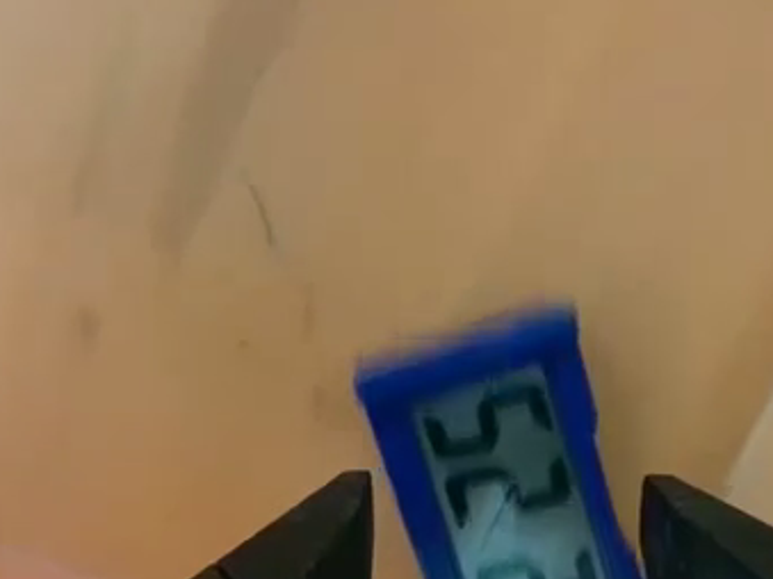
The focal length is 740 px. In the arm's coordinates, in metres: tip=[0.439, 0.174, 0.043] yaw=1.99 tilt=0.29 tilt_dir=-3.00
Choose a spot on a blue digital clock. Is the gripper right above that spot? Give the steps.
Blue digital clock: pixel (509, 516)
Where the gripper would land: (500, 509)
Gap right in the image ≈ 0.002 m
Gap up in the image ≈ -0.001 m
Image right, in the arm's axes = (cos(yaw), sin(yaw)) = (cos(1.99), sin(1.99)) = (-0.407, 0.913)
Image up, in the arm's axes = (-sin(yaw), cos(yaw)) = (-0.913, -0.407)
Move = gap right × image right + gap up × image up = 0.002 × (-0.407, 0.913) + (-0.001) × (-0.913, -0.407) = (0.000, 0.002) m
Target = tip + move = (0.439, 0.174) + (0.000, 0.002) = (0.439, 0.176) m
Distance to move = √(0.000² + 0.002²) = 0.002 m
Lined up (within 0.02 m)? 0.002 < 0.02, so yes
